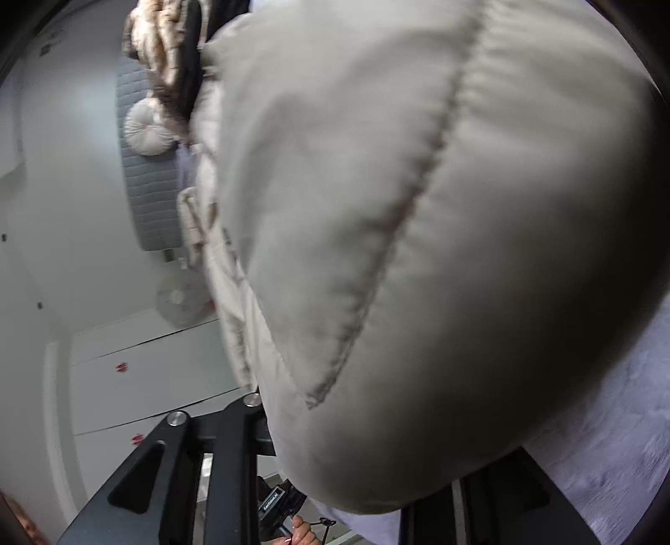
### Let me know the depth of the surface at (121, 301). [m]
Around 1.64 meters.

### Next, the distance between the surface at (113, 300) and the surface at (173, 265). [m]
Best guess: 0.67 meters.

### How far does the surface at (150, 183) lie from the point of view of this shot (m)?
1.16 meters, roughly.

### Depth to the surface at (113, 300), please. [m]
About 1.59 meters from the camera.

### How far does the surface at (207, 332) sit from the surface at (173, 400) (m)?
That's roughly 0.68 meters.

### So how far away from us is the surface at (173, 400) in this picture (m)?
1.50 meters.

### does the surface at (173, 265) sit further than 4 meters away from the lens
no

